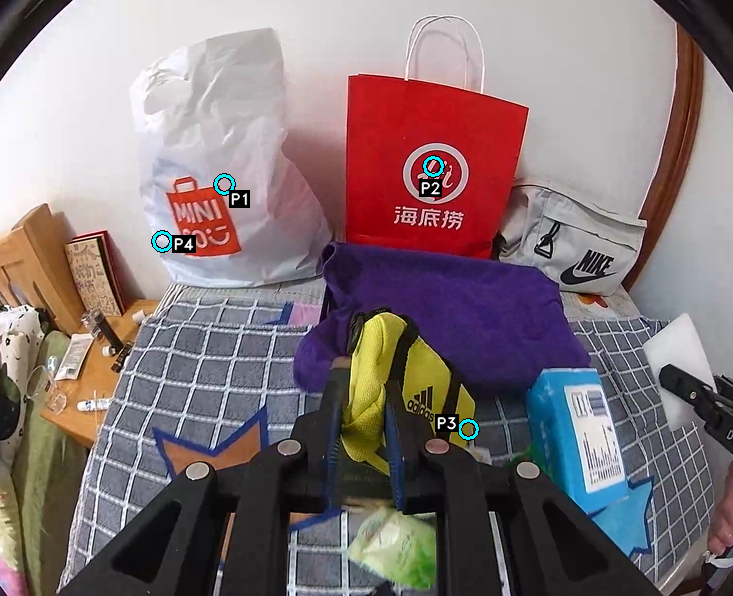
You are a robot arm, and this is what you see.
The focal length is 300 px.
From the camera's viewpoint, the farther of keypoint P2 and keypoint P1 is keypoint P2.
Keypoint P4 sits 12.9 inches from the camera.
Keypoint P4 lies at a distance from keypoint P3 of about 15.9 inches.
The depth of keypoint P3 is 6.5 inches.
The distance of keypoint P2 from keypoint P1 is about 9.7 inches.
